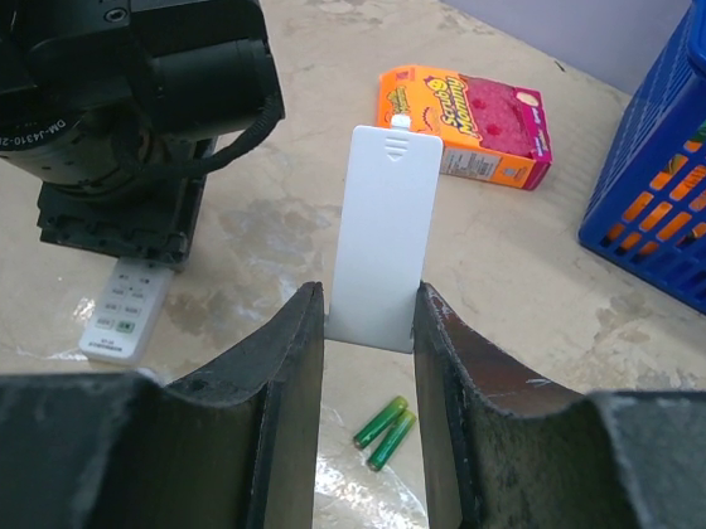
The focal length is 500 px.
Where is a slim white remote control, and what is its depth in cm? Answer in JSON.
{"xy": [116, 334], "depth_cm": 31.8}
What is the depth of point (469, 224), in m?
0.45
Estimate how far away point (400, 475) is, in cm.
32.1
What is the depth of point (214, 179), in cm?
42.1
